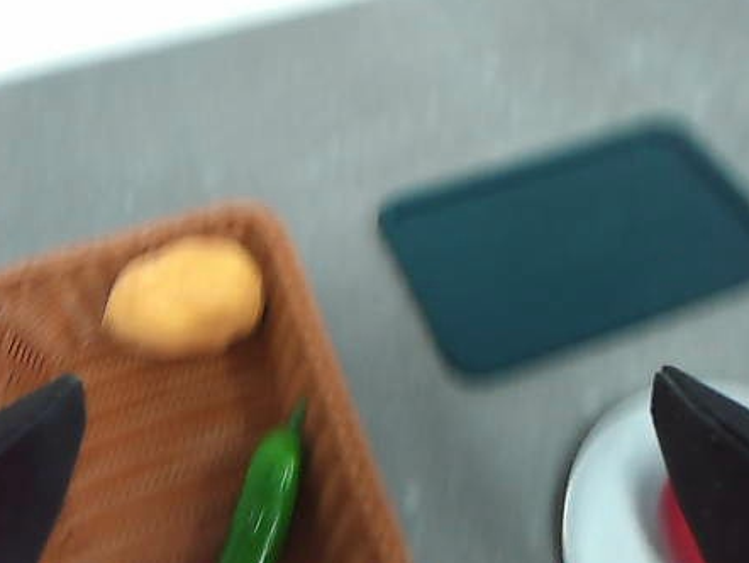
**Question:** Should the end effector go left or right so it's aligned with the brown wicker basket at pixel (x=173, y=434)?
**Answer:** left

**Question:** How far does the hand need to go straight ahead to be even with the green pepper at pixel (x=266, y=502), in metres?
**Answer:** 0.215 metres

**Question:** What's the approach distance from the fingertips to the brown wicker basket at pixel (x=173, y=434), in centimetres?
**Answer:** 27.8 centimetres

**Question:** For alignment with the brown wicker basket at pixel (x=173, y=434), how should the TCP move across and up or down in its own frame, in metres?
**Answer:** 0.119 metres left / 0.216 metres down

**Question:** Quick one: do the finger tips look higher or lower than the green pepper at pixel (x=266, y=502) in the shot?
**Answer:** higher

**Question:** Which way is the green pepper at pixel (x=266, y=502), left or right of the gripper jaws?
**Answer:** left

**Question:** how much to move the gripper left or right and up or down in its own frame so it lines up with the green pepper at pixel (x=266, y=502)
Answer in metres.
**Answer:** 0.055 metres left / 0.211 metres down

